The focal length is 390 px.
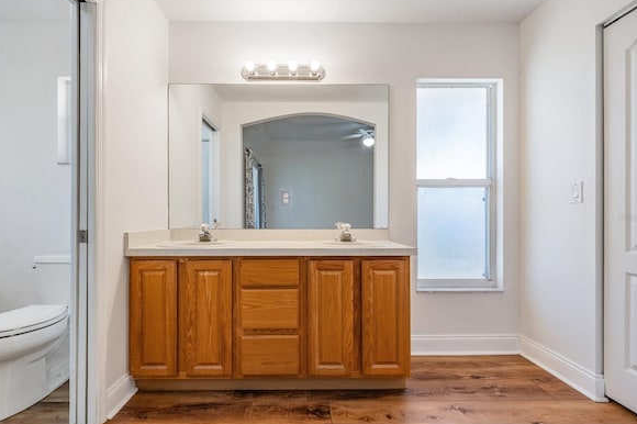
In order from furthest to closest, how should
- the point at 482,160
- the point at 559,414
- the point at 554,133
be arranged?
the point at 482,160, the point at 554,133, the point at 559,414

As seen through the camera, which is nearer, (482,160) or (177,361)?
(177,361)

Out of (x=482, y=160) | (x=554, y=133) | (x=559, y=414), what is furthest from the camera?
(x=482, y=160)

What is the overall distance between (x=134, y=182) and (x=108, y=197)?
11.5 inches

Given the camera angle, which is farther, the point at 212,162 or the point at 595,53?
the point at 212,162

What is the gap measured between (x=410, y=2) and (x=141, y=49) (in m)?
1.68

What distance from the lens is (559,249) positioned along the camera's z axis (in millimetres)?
2395

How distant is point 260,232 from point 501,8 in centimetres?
219

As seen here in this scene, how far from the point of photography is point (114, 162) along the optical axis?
6.27 ft

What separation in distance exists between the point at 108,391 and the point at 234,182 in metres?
1.45

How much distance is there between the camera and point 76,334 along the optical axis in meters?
1.77

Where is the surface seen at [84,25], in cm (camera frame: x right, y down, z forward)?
(-109, -87, 178)

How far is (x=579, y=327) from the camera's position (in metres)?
2.23

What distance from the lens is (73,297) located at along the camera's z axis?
5.82ft

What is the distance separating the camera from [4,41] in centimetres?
185

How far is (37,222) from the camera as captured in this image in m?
1.94

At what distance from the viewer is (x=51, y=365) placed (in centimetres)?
192

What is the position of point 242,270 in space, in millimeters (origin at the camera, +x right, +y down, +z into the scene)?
(-419, 322, 2103)

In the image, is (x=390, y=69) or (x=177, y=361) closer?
(x=177, y=361)

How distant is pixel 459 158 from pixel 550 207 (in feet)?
2.31

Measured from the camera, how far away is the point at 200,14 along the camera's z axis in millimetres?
2605

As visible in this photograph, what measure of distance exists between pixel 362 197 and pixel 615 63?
5.03ft

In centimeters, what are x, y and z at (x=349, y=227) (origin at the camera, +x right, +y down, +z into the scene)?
(21, 11, 268)
